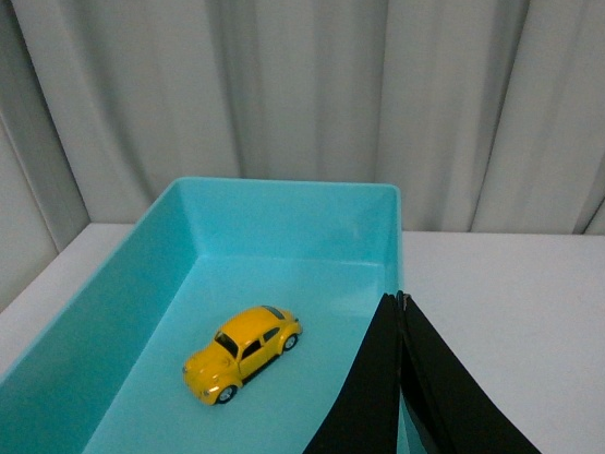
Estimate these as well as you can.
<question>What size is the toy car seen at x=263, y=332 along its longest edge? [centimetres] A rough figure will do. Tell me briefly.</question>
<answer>10 cm or so.</answer>
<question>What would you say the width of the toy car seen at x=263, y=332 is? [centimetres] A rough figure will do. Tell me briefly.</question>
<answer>Something like 5 cm.</answer>
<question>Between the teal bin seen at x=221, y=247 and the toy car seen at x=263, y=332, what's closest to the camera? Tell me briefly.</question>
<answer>Pretty sure it's the toy car.</answer>
